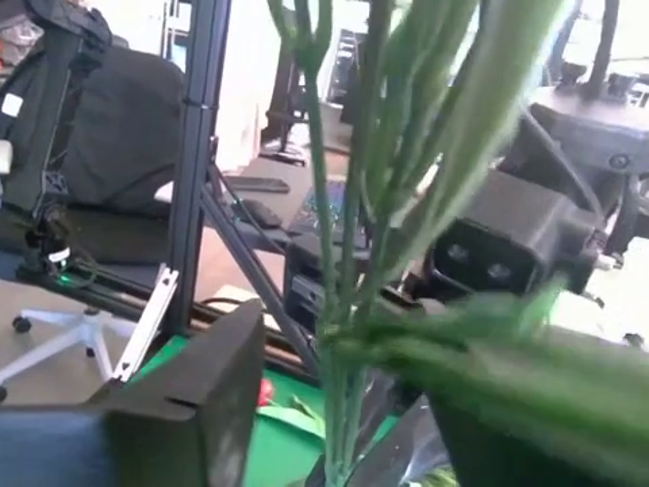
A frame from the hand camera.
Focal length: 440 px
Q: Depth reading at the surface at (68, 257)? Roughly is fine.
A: 68 cm.
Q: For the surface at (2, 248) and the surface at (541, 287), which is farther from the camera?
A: The surface at (2, 248).
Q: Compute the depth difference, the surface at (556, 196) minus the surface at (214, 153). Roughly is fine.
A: -35 cm.
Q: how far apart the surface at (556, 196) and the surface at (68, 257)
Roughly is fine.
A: 71 cm.
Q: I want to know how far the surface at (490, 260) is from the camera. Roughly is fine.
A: 19 cm.
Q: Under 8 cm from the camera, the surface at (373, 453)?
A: No.
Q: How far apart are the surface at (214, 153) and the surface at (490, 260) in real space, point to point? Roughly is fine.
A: 41 cm.
